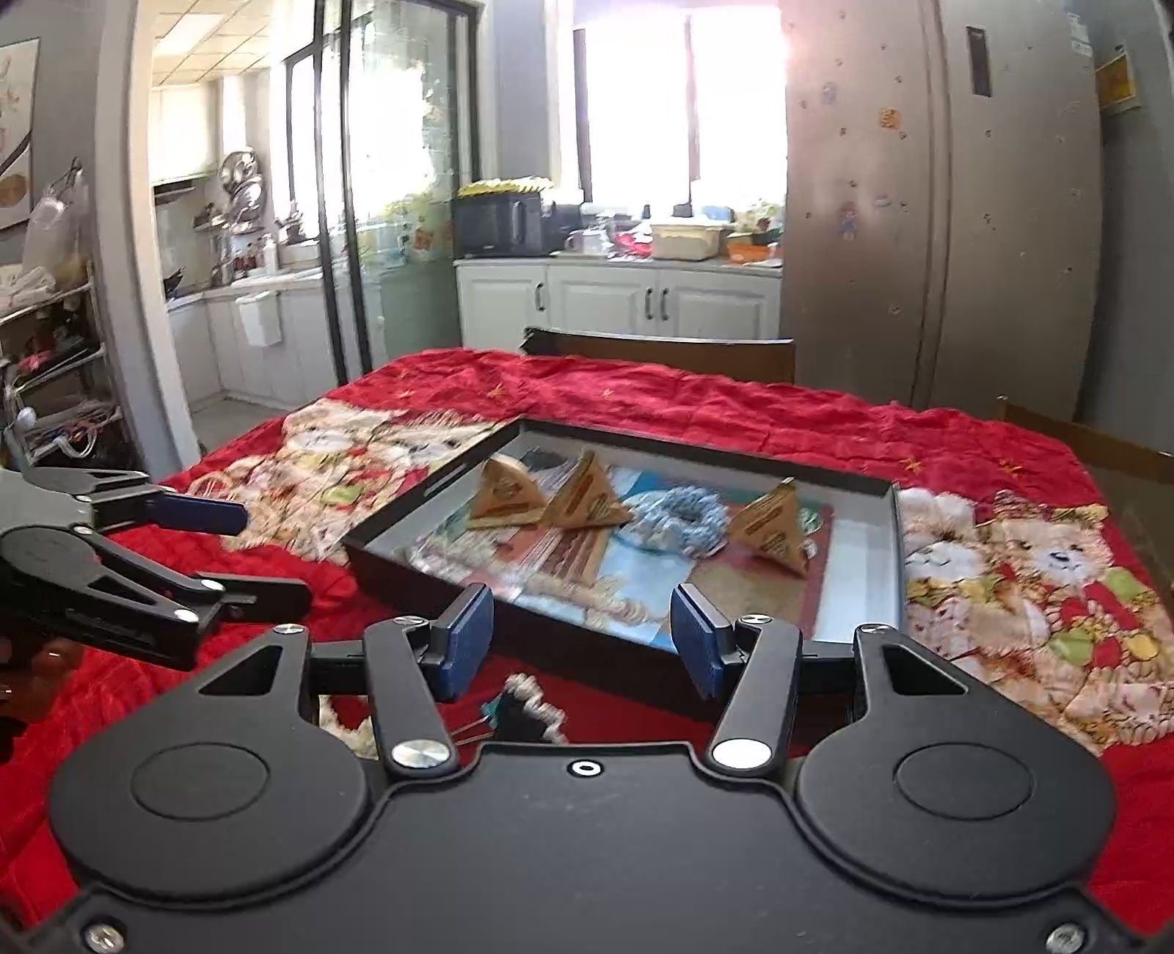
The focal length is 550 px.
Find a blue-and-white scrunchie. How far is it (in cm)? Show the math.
Location: (679, 518)
Edges: (628, 511), (726, 528)
Apparent span = sqrt((726 - 628)^2 + (528 - 511)^2) = 99 px
Actual span ≈ 6.9 cm
Depth = focal length * actual span / apparent span = 550 * 6.9 / 99 = 38.3 cm
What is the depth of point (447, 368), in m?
0.75
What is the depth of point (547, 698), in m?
0.26
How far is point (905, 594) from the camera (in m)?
0.25
